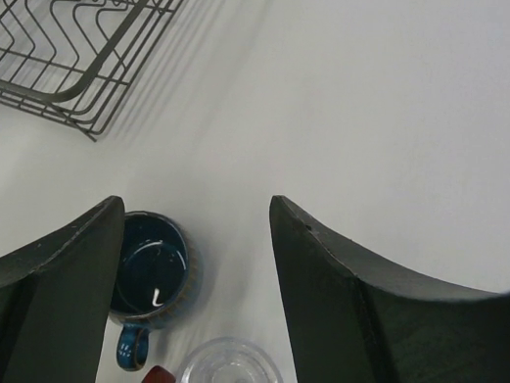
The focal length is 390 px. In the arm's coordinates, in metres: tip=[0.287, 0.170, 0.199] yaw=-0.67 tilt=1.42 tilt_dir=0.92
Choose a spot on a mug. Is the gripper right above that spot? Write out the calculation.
Mug: pixel (161, 272)
Where the gripper would land: (221, 296)
Offset right in the image ≈ -0.048 m
Offset up in the image ≈ 0.018 m
Image right, in the arm's axes = (cos(yaw), sin(yaw)) = (cos(-0.67), sin(-0.67)) = (0.784, -0.621)
Image up, in the arm's axes = (-sin(yaw), cos(yaw)) = (0.621, 0.784)
Move = offset right × image right + offset up × image up = -0.048 × (0.784, -0.621) + 0.018 × (0.621, 0.784) = (-0.026, 0.044) m
Goal = tip + move = (0.287, 0.170) + (-0.026, 0.044) = (0.261, 0.214) m
Length of the move = √((-0.026)² + 0.044²) = 0.051 m
Lined up (within 0.02 m)? 0.051 ≥ 0.02, so no
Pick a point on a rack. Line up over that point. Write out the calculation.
Rack: pixel (59, 52)
Where the gripper would land: (221, 296)
Offset right in the image ≈ -0.183 m
Offset up in the image ≈ 0.271 m
Image right, in the arm's axes = (cos(yaw), sin(yaw)) = (cos(-0.67), sin(-0.67)) = (0.784, -0.621)
Image up, in the arm's axes = (-sin(yaw), cos(yaw)) = (0.621, 0.784)
Move = offset right × image right + offset up × image up = -0.183 × (0.784, -0.621) + 0.271 × (0.621, 0.784) = (0.025, 0.326) m
Goal = tip + move = (0.287, 0.170) + (0.025, 0.326) = (0.312, 0.496) m
Length of the move = √(0.025² + 0.326²) = 0.327 m
Lined up to begin with (within 0.02 m)? 0.327 ≥ 0.02, so no
